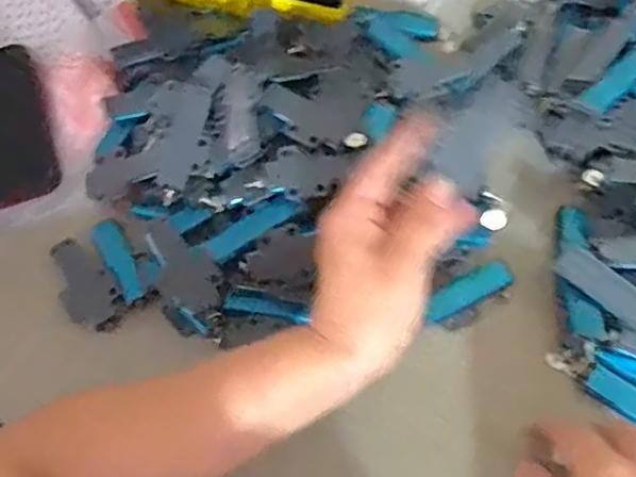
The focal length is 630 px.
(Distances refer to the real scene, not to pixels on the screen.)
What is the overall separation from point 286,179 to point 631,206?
0.264 m

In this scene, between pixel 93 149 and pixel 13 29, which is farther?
pixel 13 29

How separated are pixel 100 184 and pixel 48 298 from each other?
9.9cm

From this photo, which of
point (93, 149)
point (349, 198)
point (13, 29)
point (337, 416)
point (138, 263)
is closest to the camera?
point (349, 198)

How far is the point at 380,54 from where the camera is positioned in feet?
1.862

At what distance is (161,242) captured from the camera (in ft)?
1.498

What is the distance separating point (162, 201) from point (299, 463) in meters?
0.209

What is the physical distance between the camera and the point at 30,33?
581 mm

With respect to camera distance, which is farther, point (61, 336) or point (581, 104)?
point (581, 104)

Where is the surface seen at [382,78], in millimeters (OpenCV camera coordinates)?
(49, -130, 547)

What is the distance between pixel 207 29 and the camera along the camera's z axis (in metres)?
0.586

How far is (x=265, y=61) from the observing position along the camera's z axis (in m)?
0.501

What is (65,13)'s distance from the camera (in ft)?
1.956

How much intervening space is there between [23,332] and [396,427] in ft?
0.903

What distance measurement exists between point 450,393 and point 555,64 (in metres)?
0.300

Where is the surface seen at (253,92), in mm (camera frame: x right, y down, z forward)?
(-49, -107, 475)

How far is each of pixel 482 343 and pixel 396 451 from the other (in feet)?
0.364

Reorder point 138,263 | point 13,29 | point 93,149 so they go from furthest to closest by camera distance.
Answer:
1. point 13,29
2. point 93,149
3. point 138,263

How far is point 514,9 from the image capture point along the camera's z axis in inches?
24.22

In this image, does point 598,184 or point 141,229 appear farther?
point 598,184

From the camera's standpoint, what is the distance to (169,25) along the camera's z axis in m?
0.583

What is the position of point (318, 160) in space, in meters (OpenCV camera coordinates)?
(-0.002, -0.053, 0.442)

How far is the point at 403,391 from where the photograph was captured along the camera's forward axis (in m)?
0.439
